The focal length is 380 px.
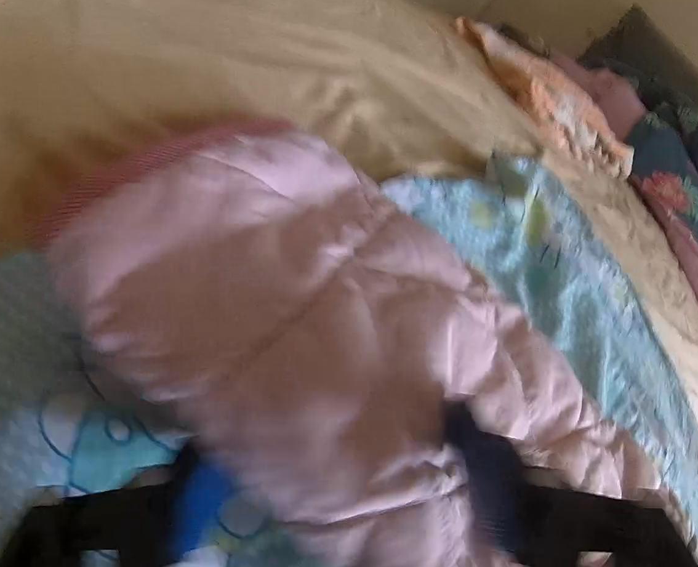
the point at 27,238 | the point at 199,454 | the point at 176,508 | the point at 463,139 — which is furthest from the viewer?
the point at 463,139

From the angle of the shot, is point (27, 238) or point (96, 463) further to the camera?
point (27, 238)

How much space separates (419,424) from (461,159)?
23.2 cm

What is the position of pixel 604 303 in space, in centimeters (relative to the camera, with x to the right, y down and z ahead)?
(24.1, 1.5, 29.7)

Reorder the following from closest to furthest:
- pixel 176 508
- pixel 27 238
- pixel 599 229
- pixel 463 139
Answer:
pixel 176 508
pixel 27 238
pixel 463 139
pixel 599 229

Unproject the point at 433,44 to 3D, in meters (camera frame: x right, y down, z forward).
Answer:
(0.126, -0.362, 0.479)

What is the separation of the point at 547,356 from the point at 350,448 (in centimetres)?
12.1

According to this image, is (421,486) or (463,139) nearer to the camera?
(421,486)

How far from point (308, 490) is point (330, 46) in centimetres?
35.9

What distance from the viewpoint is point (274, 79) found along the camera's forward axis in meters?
0.240

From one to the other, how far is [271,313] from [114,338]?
5.2 centimetres

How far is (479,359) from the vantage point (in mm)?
143

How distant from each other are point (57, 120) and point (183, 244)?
0.127 m

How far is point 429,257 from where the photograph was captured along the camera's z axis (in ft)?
0.551

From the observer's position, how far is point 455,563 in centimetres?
9.3

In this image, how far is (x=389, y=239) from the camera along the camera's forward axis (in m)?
0.162

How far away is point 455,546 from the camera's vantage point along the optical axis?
0.096 metres

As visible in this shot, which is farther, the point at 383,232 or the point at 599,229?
the point at 599,229

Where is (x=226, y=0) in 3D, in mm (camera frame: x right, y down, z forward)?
(-124, -296, 296)

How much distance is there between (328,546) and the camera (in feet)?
0.297

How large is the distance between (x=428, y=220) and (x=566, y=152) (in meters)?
0.467

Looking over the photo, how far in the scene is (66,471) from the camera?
0.081m

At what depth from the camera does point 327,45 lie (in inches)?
12.18
